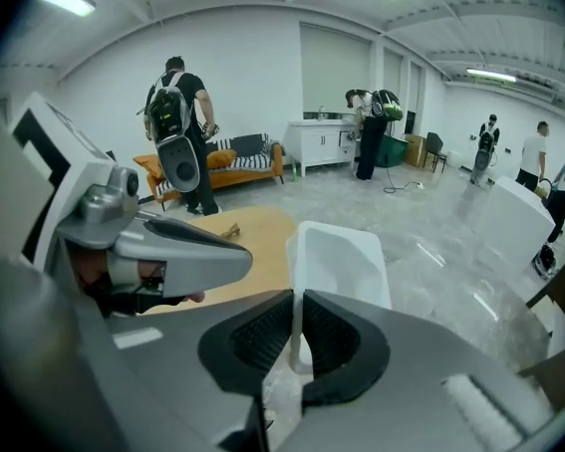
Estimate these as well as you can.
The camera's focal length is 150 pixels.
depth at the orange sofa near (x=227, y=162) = 1.60 m
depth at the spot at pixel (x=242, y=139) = 1.97 m
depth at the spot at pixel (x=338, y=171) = 2.20 m
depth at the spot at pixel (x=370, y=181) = 1.83 m
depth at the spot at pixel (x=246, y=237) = 0.54 m
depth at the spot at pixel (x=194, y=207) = 1.60 m
